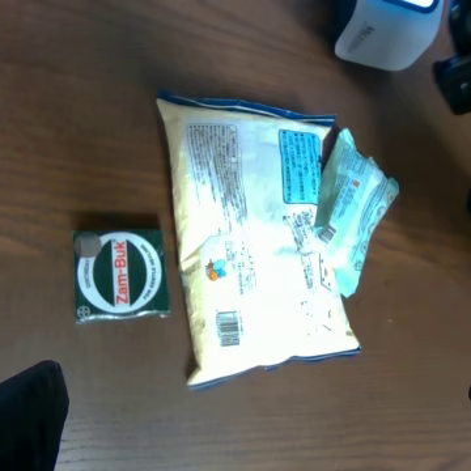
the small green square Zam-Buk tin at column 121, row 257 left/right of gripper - left
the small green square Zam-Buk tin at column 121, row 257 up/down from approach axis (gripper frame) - down: 70 mm
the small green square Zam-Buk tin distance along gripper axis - 186 mm
